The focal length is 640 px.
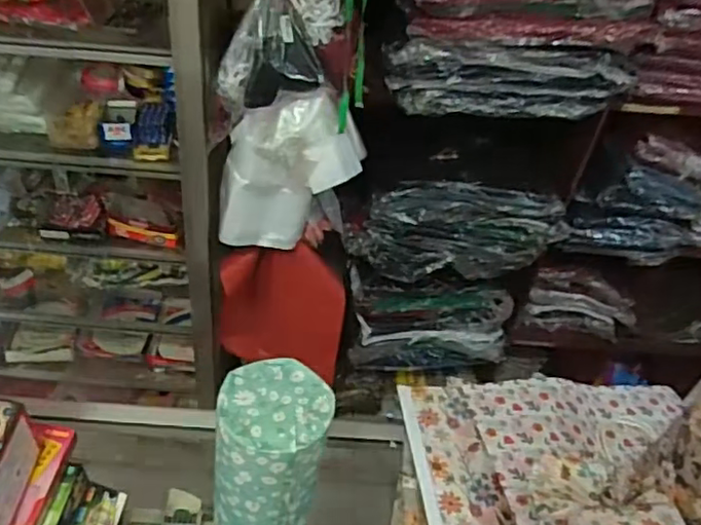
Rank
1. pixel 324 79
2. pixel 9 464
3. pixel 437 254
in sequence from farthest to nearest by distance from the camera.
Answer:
pixel 437 254, pixel 324 79, pixel 9 464

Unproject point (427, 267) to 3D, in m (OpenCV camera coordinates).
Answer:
(0.153, 0.011, 1.349)

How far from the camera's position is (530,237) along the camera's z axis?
51.61 inches

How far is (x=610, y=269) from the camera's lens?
1.465 m

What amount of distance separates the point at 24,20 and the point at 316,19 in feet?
1.572

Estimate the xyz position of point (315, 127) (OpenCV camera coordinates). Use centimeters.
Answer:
(-6.1, -22.1, 106.8)

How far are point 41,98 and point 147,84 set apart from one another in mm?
212

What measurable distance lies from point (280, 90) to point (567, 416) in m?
0.635

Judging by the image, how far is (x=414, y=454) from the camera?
0.748 meters

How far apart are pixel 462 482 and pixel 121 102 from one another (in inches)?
37.17

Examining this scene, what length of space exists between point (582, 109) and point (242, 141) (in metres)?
0.576

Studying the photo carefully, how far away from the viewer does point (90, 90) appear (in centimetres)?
126.5

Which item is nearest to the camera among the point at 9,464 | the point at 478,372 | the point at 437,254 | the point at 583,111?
the point at 9,464

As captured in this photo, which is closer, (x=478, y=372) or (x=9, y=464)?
(x=9, y=464)

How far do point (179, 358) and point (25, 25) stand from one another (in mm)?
961

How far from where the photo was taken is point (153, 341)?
1.665 m

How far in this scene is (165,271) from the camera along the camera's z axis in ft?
4.956

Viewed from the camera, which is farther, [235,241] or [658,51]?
[235,241]

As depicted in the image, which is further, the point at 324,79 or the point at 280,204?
the point at 280,204

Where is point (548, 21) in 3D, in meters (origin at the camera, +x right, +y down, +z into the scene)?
(0.284, -0.352, 0.992)

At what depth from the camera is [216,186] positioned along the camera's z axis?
122.4 centimetres

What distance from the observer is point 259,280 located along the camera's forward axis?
142.2 centimetres

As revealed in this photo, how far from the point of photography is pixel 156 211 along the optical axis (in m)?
1.316
